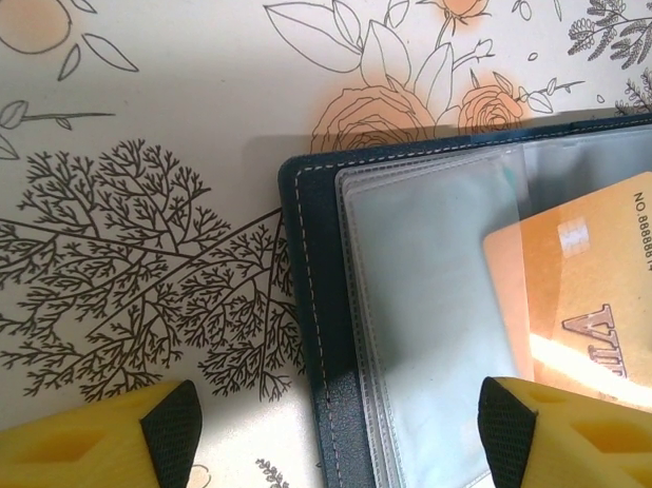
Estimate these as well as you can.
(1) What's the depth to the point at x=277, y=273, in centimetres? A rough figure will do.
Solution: 10
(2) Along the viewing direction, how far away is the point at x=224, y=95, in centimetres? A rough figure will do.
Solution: 9
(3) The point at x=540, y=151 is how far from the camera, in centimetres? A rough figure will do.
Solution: 12
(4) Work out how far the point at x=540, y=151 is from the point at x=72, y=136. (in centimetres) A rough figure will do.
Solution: 12
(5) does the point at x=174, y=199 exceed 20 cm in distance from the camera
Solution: No.
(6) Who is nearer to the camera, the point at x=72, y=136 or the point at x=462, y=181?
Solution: point at x=72, y=136
